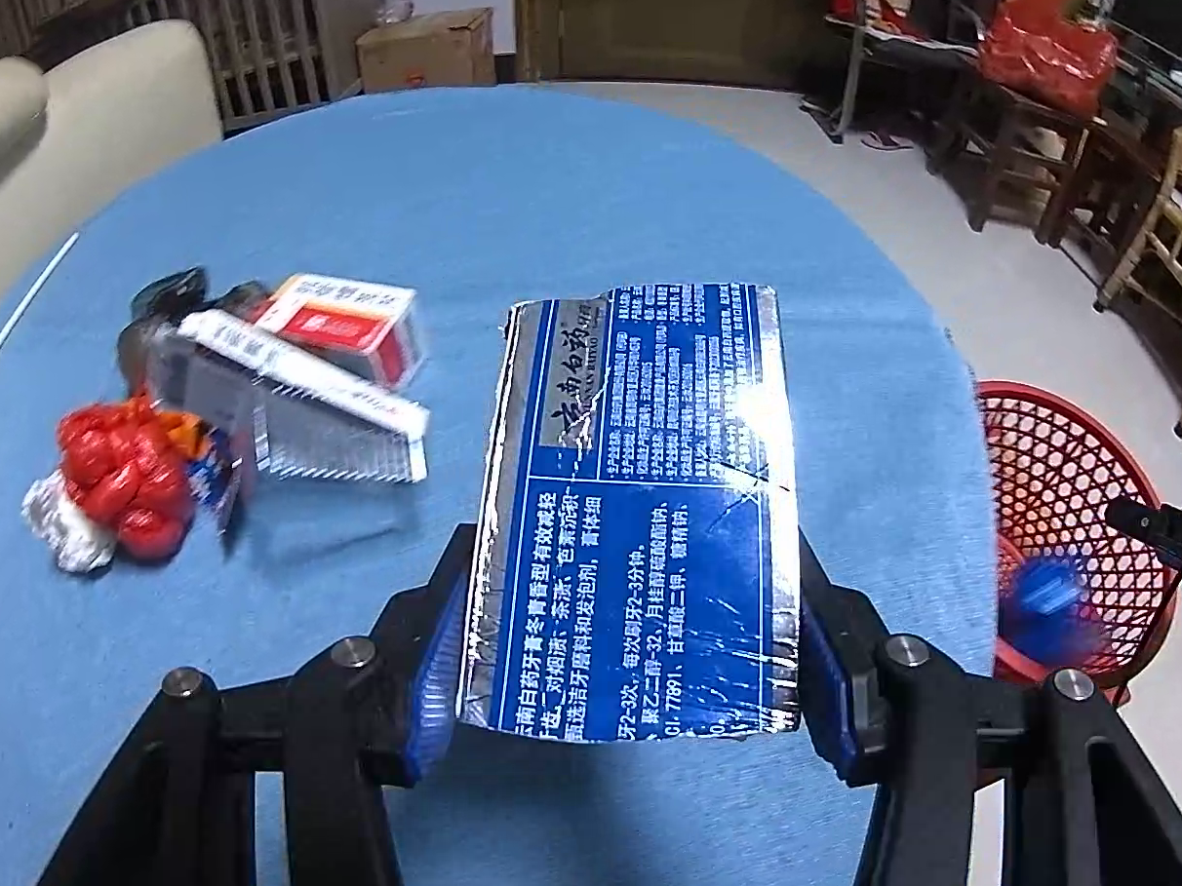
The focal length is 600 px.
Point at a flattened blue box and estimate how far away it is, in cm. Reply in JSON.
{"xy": [637, 525], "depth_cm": 9.5}
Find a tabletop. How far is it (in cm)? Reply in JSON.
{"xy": [465, 202], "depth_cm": 44.7}
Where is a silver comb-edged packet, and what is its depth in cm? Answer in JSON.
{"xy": [312, 414], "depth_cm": 22.3}
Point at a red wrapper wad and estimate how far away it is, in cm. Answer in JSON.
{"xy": [123, 480], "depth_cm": 20.8}
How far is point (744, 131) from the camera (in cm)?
207.6
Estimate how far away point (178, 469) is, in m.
0.236
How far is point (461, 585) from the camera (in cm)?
9.2
